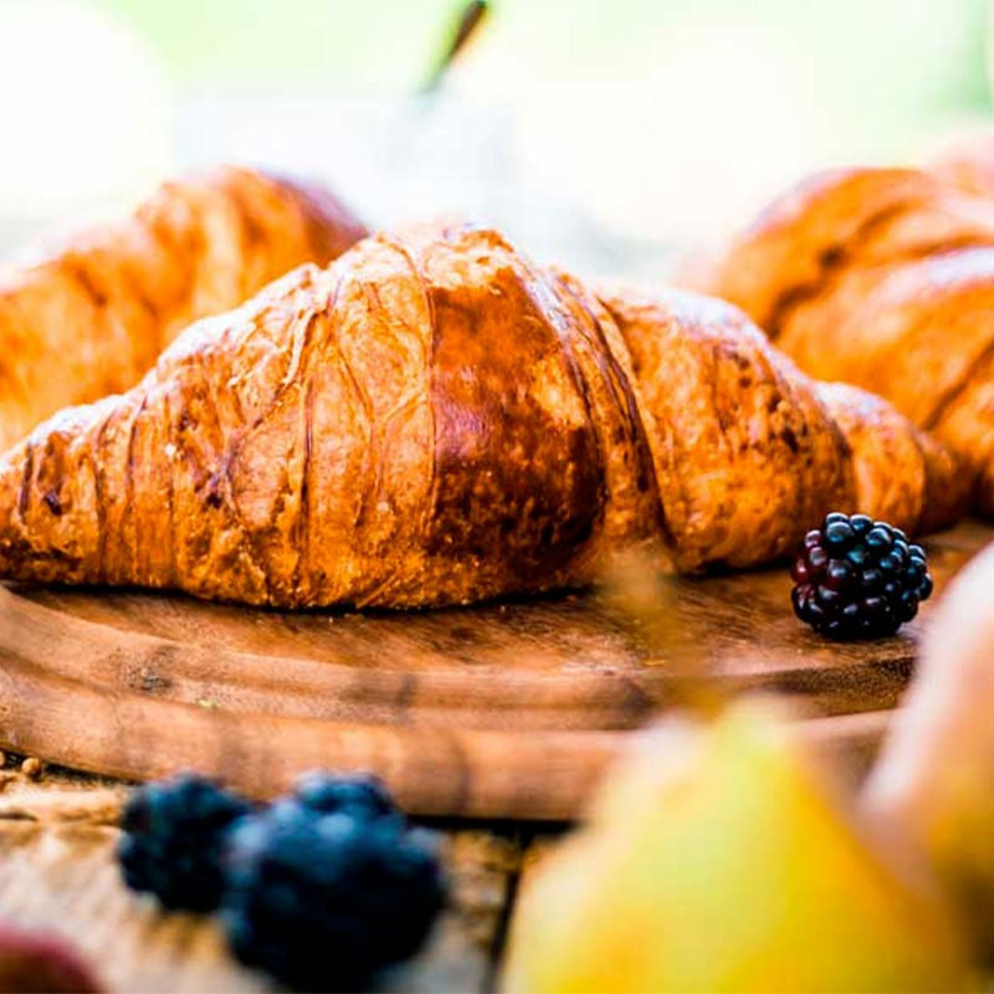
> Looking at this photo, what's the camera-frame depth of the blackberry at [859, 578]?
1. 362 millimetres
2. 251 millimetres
1
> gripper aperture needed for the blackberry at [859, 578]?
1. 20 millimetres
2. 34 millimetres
1
